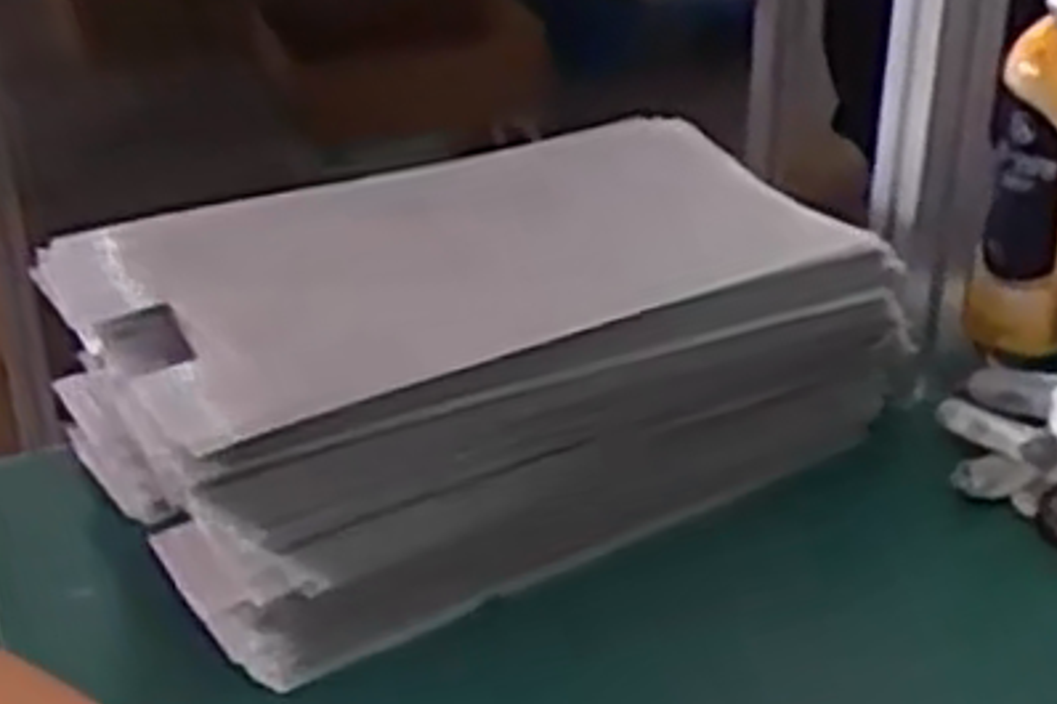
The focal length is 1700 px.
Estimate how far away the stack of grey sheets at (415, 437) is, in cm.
80.9
